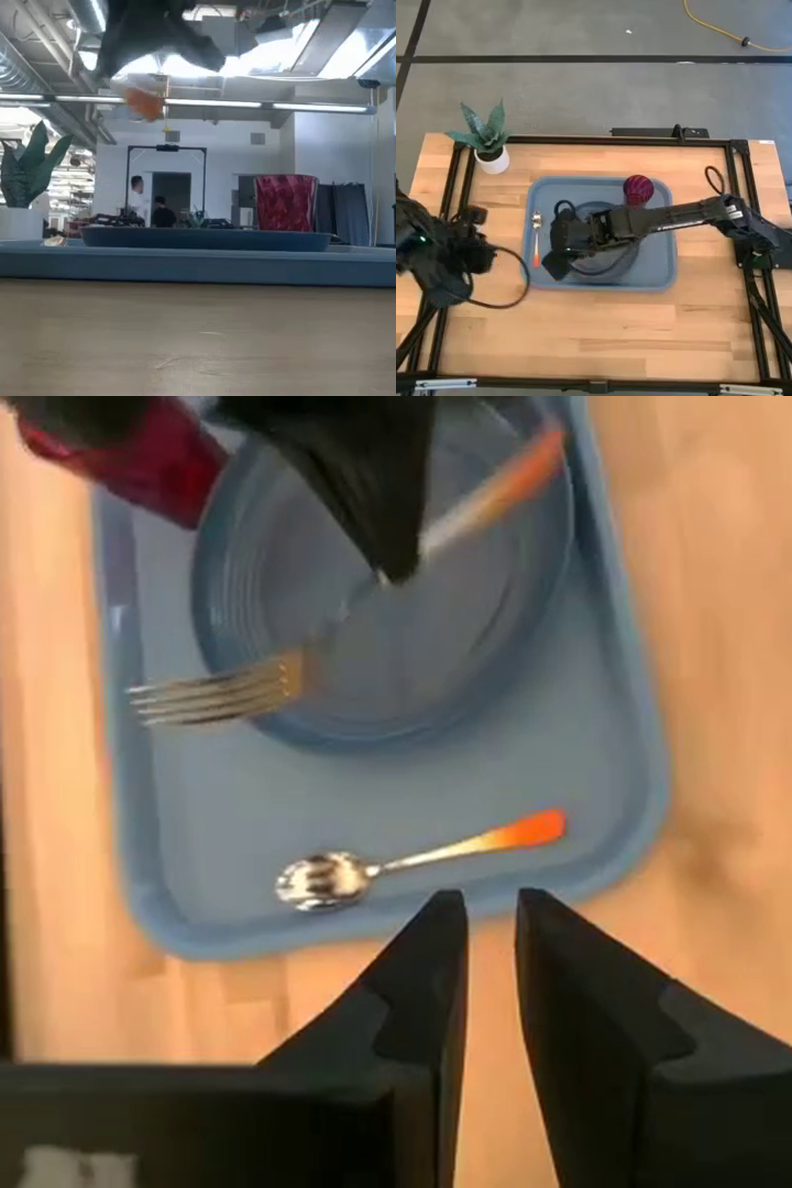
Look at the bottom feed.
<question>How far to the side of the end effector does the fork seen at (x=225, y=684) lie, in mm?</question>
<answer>Left 135 mm.</answer>
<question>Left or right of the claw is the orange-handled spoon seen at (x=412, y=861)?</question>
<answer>Left.</answer>
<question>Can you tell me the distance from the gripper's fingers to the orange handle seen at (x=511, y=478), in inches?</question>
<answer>Around 14.1 in.</answer>
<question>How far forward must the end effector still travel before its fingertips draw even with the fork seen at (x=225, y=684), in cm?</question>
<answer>Around 35.8 cm.</answer>
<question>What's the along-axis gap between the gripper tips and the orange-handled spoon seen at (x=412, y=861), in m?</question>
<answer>Around 0.276 m.</answer>
